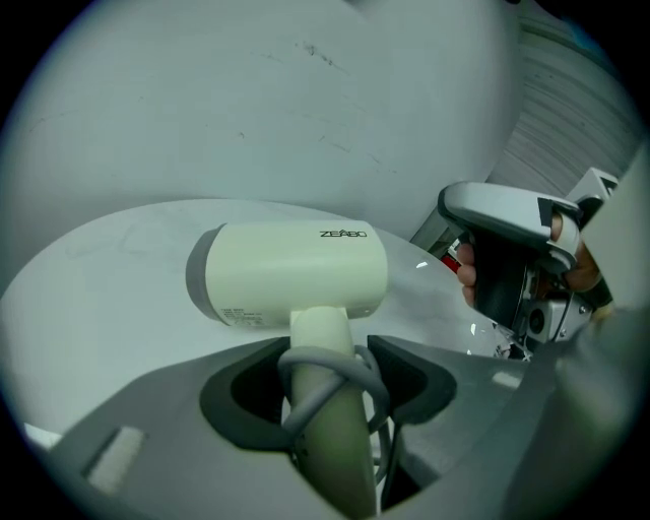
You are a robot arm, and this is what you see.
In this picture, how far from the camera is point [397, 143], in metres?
0.360
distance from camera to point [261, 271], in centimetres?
7.4
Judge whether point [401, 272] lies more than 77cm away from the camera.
No.
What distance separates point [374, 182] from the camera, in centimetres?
43.1
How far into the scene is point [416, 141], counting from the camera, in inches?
15.0
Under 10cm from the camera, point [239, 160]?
No.
